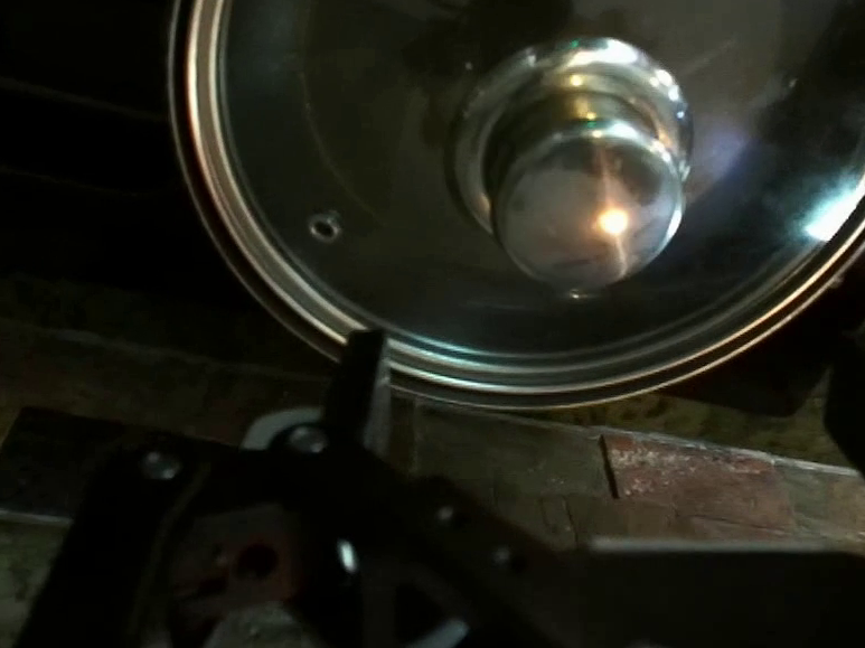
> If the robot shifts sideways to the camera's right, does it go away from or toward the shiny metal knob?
Toward.
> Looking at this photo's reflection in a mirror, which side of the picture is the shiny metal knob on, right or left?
Left.
